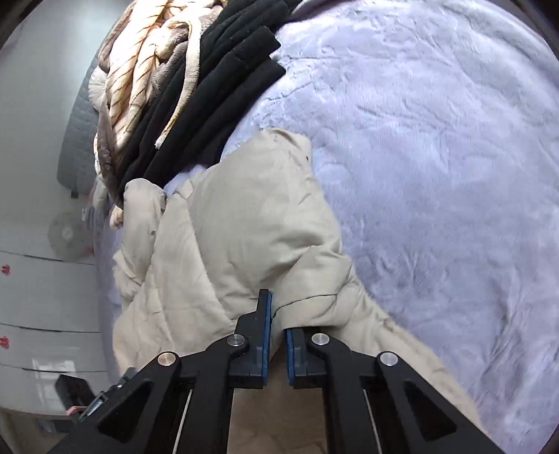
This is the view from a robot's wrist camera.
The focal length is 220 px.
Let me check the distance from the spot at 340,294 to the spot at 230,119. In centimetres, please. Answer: roughly 23.4 cm
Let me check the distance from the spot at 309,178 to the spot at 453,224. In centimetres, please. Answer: roughly 9.5 cm
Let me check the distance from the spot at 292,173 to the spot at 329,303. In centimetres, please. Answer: roughly 8.4 cm
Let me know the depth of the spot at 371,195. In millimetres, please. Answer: I'd estimate 133 mm.
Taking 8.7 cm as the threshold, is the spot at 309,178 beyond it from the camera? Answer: Yes.
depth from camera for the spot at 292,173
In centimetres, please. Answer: Roughly 14.3 cm from the viewpoint.
